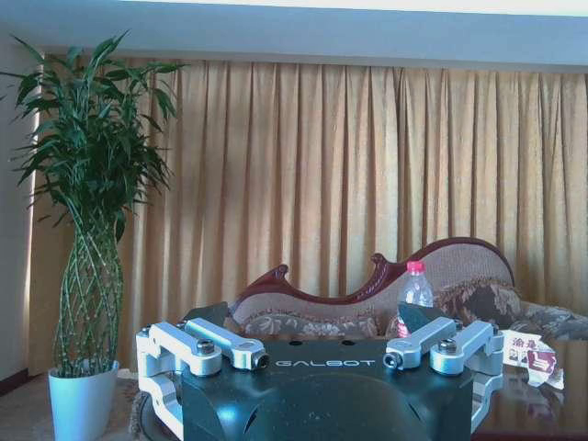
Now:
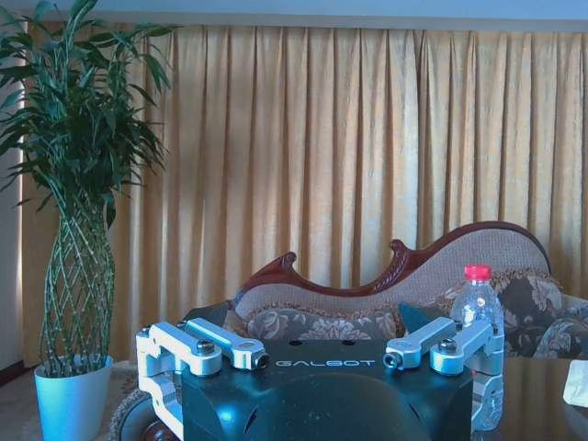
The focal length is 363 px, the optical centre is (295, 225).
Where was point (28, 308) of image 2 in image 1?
[34, 318]
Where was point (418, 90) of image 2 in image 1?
[397, 120]
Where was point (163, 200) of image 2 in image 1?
[166, 217]
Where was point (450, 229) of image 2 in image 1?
[427, 244]
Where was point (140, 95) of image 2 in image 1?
[149, 123]
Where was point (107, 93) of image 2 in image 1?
[119, 121]
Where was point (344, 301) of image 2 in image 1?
[331, 308]
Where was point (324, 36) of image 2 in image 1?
[314, 71]
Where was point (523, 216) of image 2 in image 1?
[492, 233]
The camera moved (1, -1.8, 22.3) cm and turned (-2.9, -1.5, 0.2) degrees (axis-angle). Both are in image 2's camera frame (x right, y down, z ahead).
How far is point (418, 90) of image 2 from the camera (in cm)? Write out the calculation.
Match in image 1: (397, 120)
Lens distortion: small
With the camera's turn undone = (397, 120) rotated by (2.9, 1.5, -0.2) degrees = (409, 98)
Disparity in x = 409 - 418 = -9 px, too small to triangulate
Depth ≈ 239.1 cm
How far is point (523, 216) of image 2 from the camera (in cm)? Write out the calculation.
Match in image 1: (492, 233)
Lens distortion: small
With the camera's turn undone = (492, 233) rotated by (2.9, 1.5, -0.2) degrees = (505, 214)
Disparity in x = 505 - 523 = -18 px
Pixels from centre = 505 - 295 = 210 px
Depth = (focal length * move right - pixels from centre * move ahead) / disparity = (363 * 1 - 210 * 22.3) / (-18) = (363 - 4683) / (-18) = -4320 / (-18) = 240.0 cm
